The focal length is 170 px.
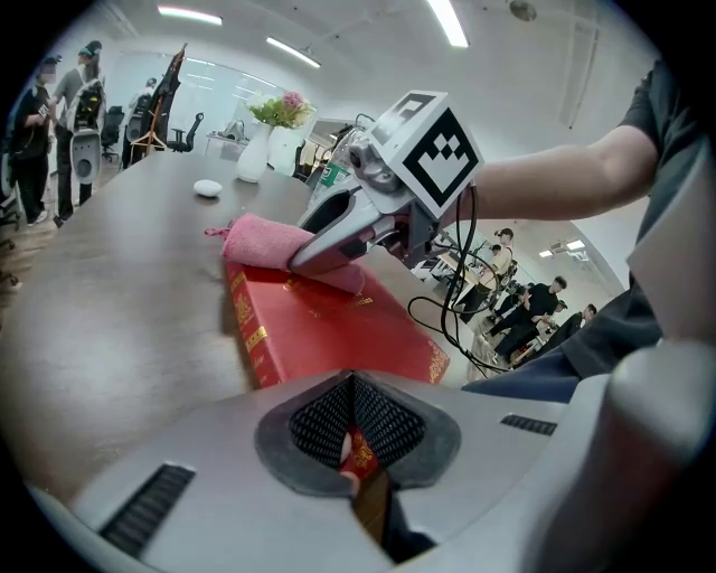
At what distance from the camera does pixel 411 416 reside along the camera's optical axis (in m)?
0.061

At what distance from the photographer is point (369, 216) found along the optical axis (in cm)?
12.6

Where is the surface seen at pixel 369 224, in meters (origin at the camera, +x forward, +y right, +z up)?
(0.128, 0.012, 0.049)

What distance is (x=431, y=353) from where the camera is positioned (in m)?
0.173

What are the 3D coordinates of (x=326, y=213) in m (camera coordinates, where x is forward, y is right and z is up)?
(0.178, -0.032, 0.082)

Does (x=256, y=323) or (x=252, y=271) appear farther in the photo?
(x=252, y=271)

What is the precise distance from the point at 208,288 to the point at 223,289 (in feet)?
0.052

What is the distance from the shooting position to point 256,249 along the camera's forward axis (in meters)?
0.128

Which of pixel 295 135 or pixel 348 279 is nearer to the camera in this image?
pixel 348 279

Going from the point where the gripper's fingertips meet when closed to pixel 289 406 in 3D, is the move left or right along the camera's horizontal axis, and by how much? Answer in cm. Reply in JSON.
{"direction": "left", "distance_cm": 3.7}

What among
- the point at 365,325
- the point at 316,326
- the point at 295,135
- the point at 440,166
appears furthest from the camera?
the point at 295,135

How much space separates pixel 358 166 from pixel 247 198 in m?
0.376

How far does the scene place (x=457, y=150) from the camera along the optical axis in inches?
3.43

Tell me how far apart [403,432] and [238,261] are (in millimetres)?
164

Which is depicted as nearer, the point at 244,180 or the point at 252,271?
the point at 252,271

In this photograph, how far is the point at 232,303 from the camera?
15.0cm

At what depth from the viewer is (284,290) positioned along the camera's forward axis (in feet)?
0.466

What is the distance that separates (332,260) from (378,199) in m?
0.065

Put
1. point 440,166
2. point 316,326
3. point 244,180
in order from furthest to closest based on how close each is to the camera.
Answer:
point 244,180 > point 316,326 > point 440,166

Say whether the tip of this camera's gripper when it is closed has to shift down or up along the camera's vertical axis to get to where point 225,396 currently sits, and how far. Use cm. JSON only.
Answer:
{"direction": "down", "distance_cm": 2.6}

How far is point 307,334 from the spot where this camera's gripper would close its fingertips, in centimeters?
4.8

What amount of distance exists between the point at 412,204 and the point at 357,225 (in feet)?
0.147

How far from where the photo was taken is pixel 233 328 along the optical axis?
0.435 ft

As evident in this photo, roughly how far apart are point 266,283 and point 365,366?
0.359ft

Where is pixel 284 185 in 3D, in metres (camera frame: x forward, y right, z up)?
(0.643, -0.308, 0.444)

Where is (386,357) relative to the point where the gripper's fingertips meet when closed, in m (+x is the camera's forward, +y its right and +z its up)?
(0.035, 0.021, -0.011)

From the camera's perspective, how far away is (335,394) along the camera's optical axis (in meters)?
0.085
